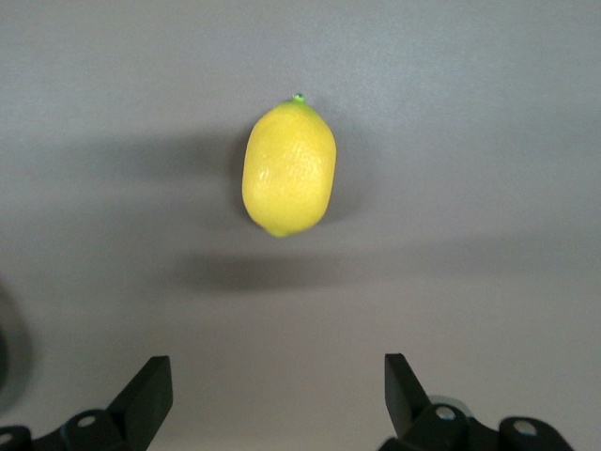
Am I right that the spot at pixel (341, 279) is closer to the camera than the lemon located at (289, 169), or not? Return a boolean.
false

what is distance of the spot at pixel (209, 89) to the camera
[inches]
roughly 10.0 in

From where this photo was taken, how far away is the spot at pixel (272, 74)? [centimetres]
roughly 25.1 cm

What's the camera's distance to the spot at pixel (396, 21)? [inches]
roughly 9.5 in

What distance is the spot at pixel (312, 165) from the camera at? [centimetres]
roughly 21.3 cm

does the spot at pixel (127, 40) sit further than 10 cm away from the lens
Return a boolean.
true

